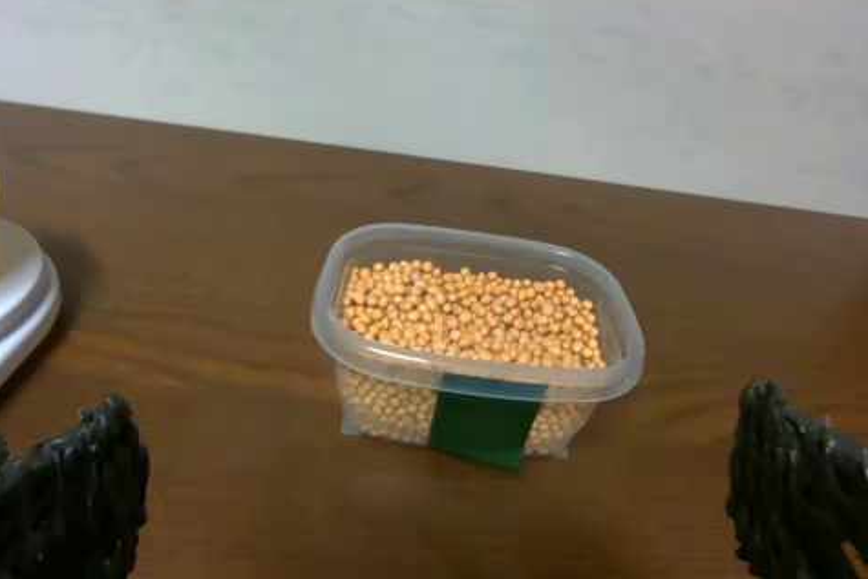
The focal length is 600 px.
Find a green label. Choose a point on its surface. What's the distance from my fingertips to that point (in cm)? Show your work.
Where the fingertips would meet: at (424, 464), depth ≈ 9.5 cm
Green label: at (486, 422), depth ≈ 27.6 cm
Forward = object depth - fingertip depth = 27.6 - 9.5 = 18.1 cm
Right of the fingertips ≈ 2.9 cm
Down from the fingertips ≈ 4.7 cm
Straight-line distance = √(forward² + right² + down²) = √(18.1² + 2.9² + 4.7²) = 18.9 cm
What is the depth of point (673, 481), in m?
0.300
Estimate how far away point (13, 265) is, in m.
0.319
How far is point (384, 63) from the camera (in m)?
0.572
